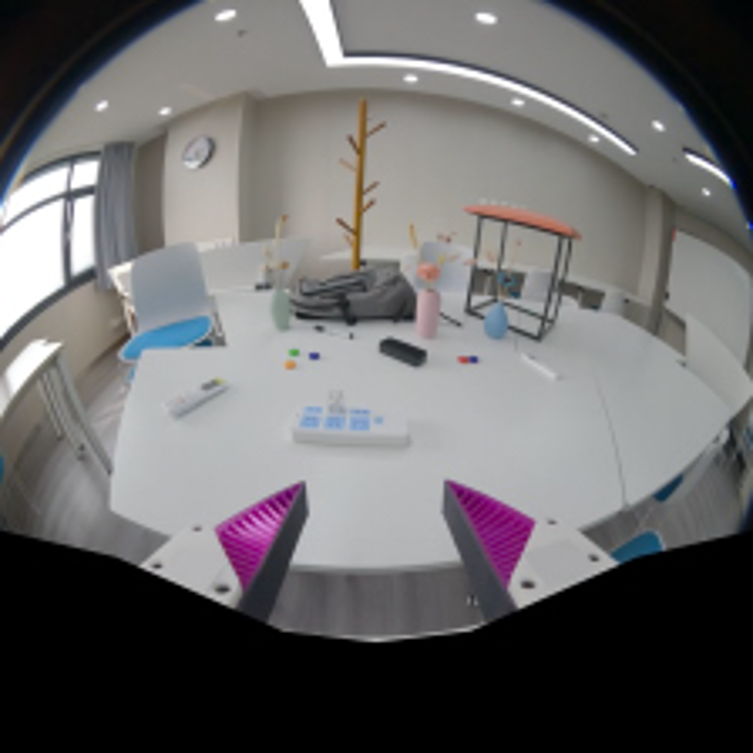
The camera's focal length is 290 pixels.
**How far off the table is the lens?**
Approx. 384 mm

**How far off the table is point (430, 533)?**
Approx. 0 mm

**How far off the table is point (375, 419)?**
Approx. 30 mm

